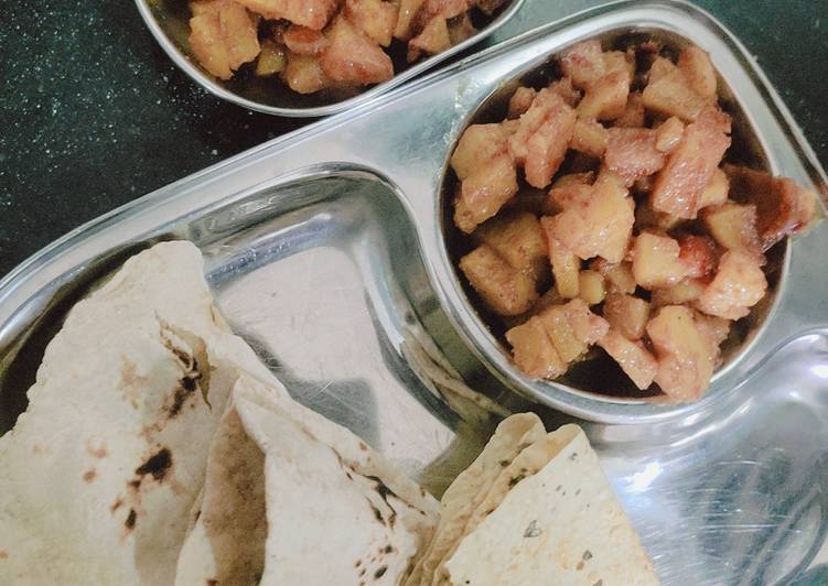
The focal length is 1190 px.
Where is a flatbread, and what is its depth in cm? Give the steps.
Position in the image: (300, 501)
Opposite edges: (207, 479), (430, 532)
Apparent size = √((430 - 207)² + (532 - 479)²) = 229 px
Actual size ≈ 5.8 cm
Distance = focal length · actual size / apparent size = 1190 · 5.8 / 229 = 30.1 cm
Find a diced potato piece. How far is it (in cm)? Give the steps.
Position in the image: (691, 166)
Opposite edges: (666, 212), (721, 112)
Apparent size = √((721 - 666)² + (212 - 112)²) = 114 px
Actual size ≈ 3.2 cm
Distance = focal length · actual size / apparent size = 1190 · 3.2 / 114 = 33.4 cm
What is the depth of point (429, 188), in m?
0.350
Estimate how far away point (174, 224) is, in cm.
33.9
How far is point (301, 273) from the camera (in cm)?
38.0
